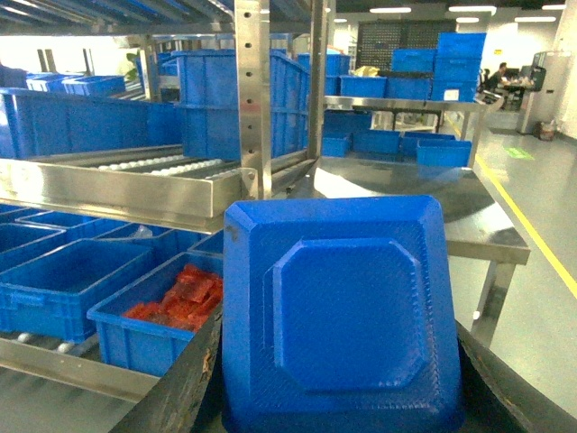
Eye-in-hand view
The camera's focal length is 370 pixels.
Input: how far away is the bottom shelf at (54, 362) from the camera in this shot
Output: 99.5 centimeters.
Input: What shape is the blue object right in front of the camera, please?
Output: It is roughly a cube with rounded edges and corners.
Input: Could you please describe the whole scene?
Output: This looks like an industrial or warehouse space with metal conveyors and shelving holding many blue plastic bins. A metal table stands near the middle, and a blue block-like object is close to the camera between dark gripper parts. Bright ceiling lights and a yellow floor line can be seen toward the right.
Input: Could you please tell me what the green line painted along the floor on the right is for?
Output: The line is actually yellow; its purpose isn't shown.
